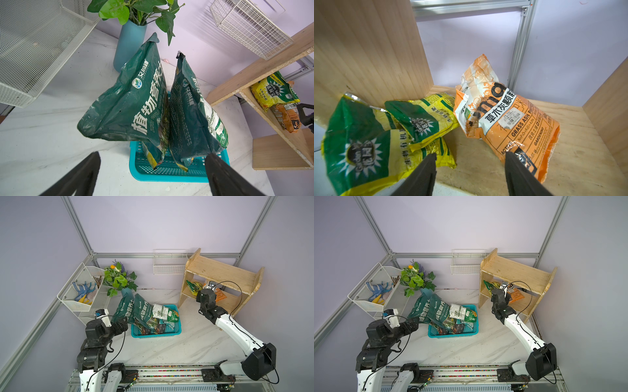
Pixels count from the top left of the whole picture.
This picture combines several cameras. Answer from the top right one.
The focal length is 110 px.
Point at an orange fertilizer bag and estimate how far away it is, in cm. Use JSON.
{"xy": [509, 122], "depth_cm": 16.0}
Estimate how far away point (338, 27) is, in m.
0.117
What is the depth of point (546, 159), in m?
0.153
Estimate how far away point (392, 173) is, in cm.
10.2
